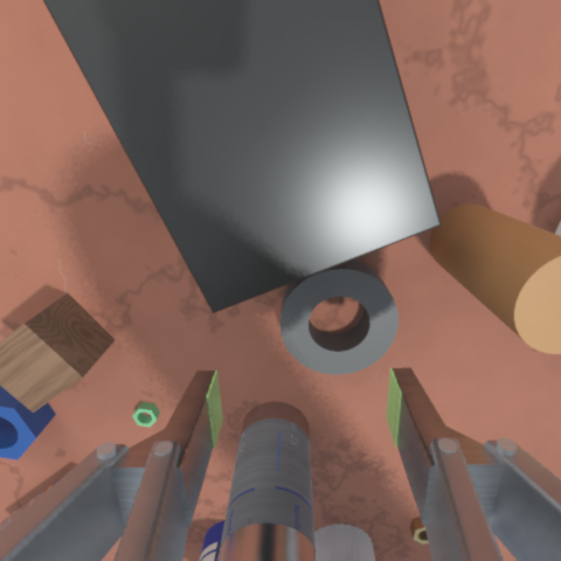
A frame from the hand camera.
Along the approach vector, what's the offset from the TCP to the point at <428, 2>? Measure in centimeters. 7.9
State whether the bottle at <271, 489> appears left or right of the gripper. left
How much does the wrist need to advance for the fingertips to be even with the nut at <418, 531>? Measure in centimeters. 7.2
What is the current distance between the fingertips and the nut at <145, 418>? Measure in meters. 0.145
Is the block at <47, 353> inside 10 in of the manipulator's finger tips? Yes
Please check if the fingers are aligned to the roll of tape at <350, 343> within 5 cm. Yes
